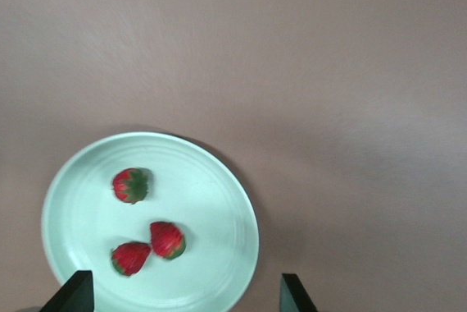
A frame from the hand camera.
1. Project the fingertip-to-red strawberry at pixel (167, 239) vector onto the approach axis: how long is it?
Roughly 116 mm ahead of the tips.
2. The plate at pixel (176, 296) within 100 mm of the fingers' ends?
No.
3. Looking at the gripper, is the red strawberry at pixel (167, 239) off to its left or its right?
The red strawberry at pixel (167, 239)? left.
